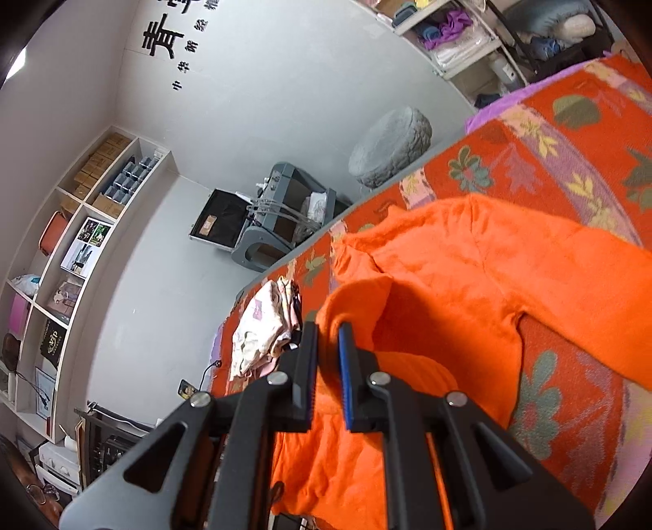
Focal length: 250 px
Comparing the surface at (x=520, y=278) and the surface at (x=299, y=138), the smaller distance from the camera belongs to the surface at (x=520, y=278).
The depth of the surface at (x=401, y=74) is 31 in.
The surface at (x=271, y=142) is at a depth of 47 in.
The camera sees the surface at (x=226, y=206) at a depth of 54 in.
